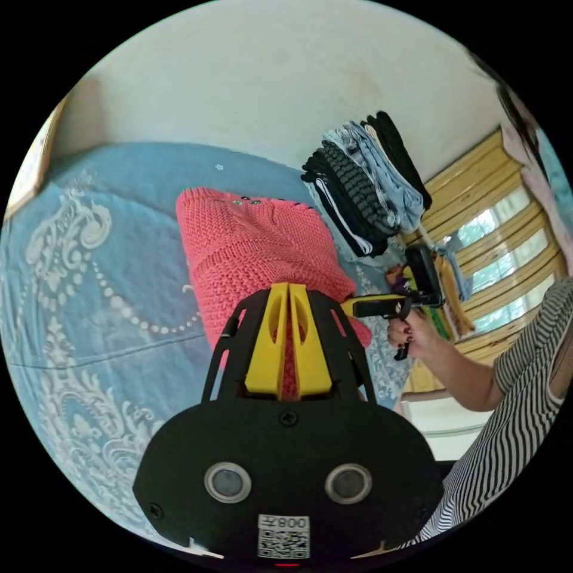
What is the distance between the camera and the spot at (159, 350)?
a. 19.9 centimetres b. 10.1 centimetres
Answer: a. 19.9 centimetres
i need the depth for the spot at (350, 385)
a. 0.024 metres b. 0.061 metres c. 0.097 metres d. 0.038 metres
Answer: b. 0.061 metres
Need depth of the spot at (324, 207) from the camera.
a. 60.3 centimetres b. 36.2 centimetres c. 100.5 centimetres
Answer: a. 60.3 centimetres
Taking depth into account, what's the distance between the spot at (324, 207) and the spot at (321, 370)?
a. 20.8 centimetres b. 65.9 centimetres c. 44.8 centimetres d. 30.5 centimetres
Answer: b. 65.9 centimetres
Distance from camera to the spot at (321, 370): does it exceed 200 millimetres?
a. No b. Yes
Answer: a. No
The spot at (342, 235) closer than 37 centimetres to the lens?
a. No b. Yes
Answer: a. No
